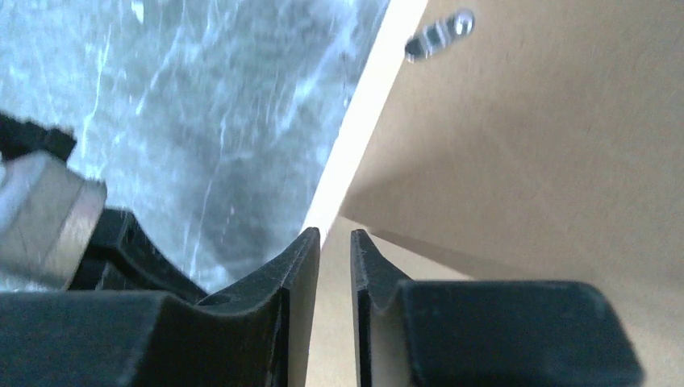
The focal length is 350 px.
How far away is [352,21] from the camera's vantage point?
0.153m

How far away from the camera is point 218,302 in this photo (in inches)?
2.79

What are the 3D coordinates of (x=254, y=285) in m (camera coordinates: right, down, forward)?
(-0.023, 0.023, 0.084)

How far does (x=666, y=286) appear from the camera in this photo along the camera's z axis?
120mm

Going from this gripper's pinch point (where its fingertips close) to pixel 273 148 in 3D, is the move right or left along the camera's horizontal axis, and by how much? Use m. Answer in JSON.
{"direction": "left", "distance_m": 0.037}

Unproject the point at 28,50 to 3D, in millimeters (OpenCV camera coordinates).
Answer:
(-270, -119, 292)

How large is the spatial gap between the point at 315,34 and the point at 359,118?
47 mm

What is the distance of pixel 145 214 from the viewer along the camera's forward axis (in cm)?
28.9

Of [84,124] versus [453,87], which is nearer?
[453,87]

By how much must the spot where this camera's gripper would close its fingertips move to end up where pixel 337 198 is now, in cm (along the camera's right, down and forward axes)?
(0.0, -1.5, 3.0)

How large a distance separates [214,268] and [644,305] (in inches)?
10.01

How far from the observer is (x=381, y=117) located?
15.0 cm

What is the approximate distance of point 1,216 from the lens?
0.093 metres

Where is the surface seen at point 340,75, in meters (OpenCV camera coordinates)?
(-0.004, -0.055, 0.165)

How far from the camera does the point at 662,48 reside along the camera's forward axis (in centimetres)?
10.7

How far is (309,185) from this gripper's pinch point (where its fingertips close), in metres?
0.054

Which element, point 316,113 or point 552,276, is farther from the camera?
point 316,113

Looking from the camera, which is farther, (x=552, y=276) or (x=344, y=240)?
(x=344, y=240)

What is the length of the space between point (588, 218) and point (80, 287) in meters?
0.200

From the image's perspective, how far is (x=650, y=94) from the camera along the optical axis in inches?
4.41

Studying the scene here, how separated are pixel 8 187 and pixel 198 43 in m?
0.133

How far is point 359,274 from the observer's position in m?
0.093

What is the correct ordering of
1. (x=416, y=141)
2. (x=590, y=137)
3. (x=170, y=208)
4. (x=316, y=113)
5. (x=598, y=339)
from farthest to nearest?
1. (x=170, y=208)
2. (x=316, y=113)
3. (x=416, y=141)
4. (x=590, y=137)
5. (x=598, y=339)

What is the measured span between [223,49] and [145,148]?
115 mm

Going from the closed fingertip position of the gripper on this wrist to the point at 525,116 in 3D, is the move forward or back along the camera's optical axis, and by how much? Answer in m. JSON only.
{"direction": "back", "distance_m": 0.021}

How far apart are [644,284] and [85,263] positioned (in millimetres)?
220

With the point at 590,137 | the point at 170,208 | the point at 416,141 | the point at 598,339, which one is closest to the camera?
the point at 598,339
